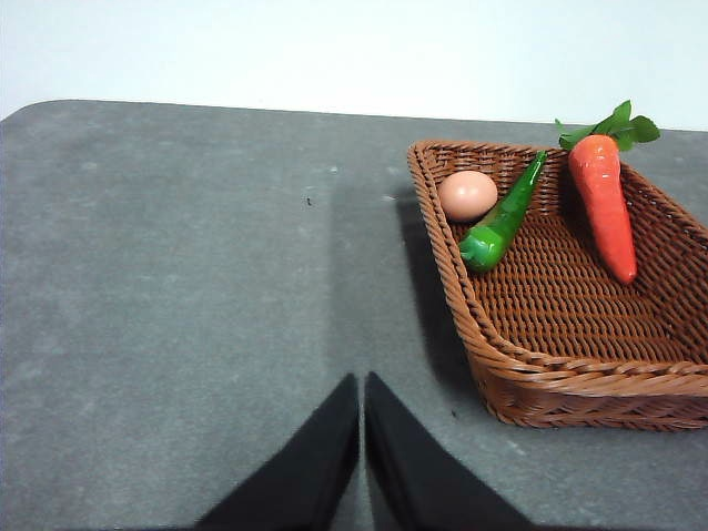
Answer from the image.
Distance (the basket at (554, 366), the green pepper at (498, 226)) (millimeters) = 176
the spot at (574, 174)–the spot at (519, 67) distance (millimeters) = 363
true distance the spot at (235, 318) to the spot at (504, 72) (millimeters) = 589
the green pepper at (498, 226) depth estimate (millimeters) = 377
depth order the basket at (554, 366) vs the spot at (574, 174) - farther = spot at (574, 174)
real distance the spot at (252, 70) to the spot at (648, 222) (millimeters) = 538
